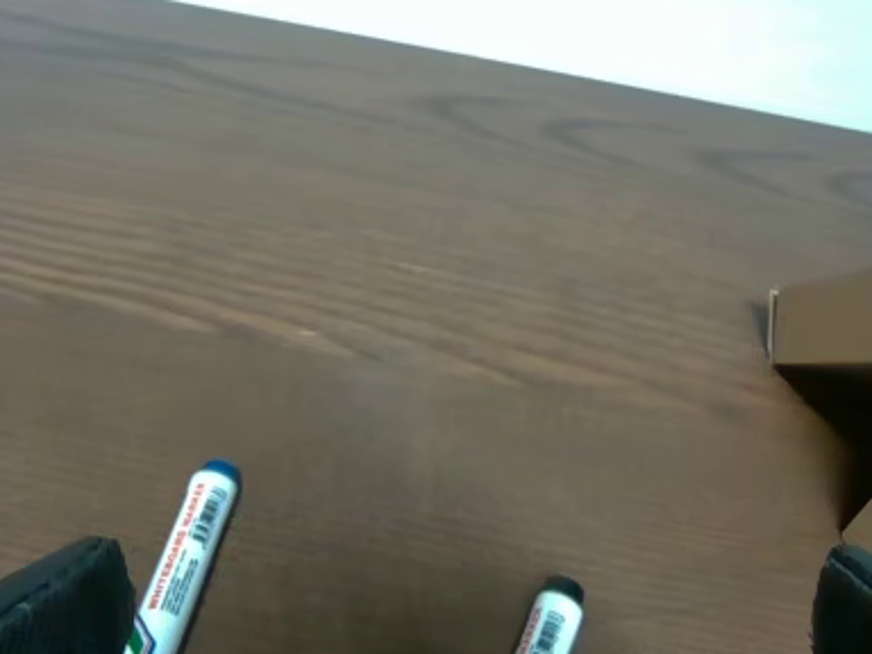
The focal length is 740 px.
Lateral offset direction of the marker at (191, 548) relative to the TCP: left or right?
Left.
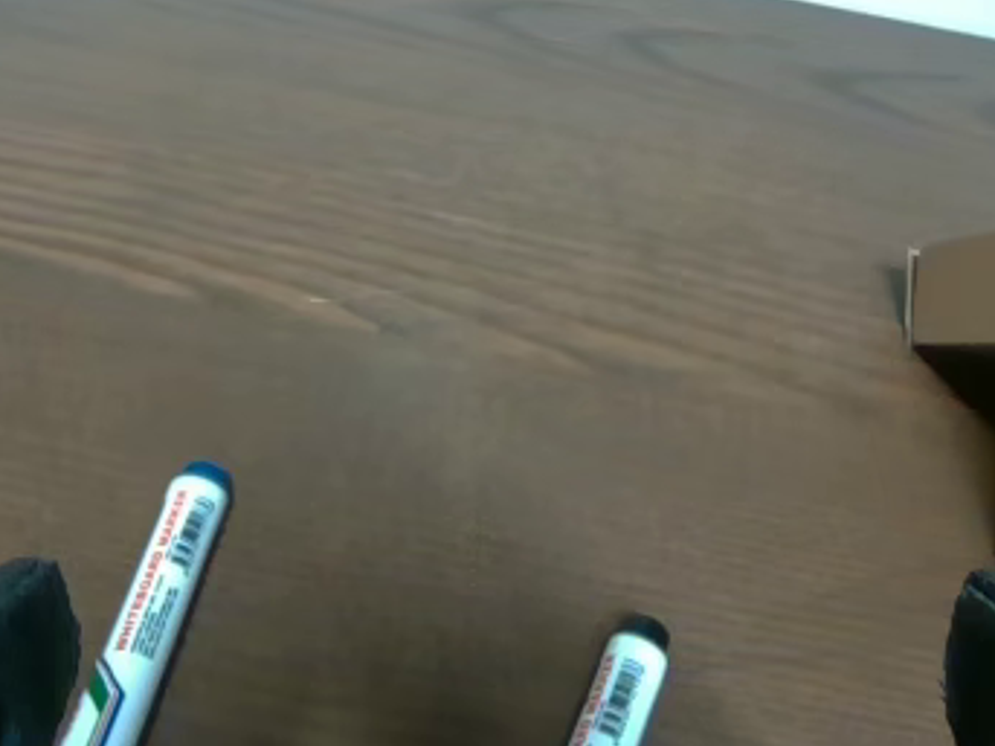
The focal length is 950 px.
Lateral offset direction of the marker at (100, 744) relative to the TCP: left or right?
Left.
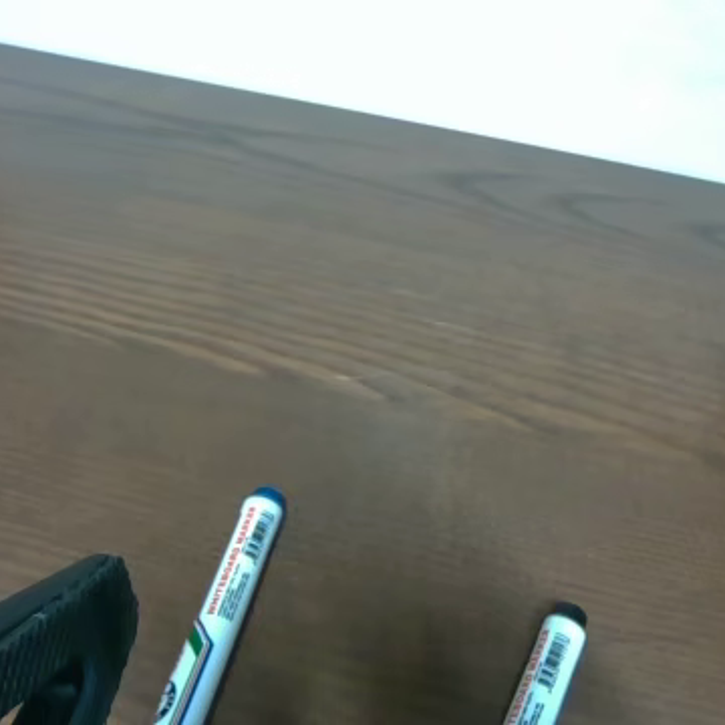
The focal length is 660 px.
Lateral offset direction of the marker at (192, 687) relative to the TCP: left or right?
Left.
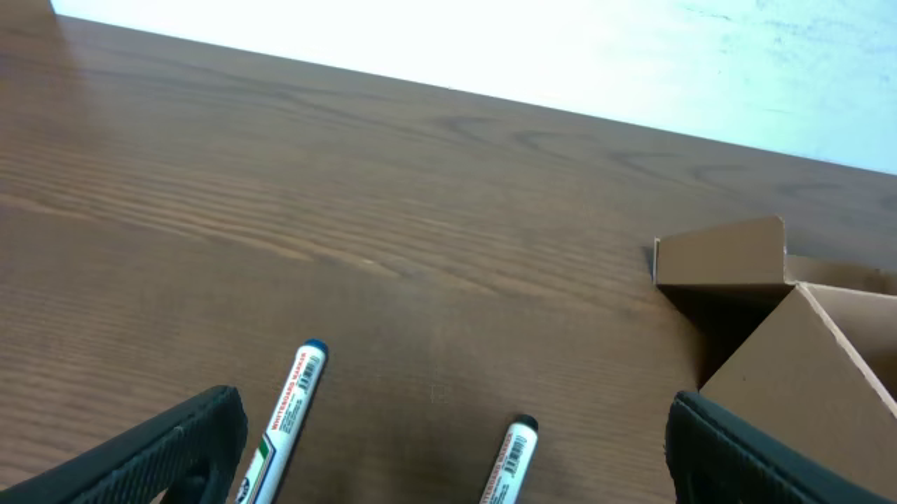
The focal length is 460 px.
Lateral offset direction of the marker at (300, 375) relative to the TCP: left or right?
Left.
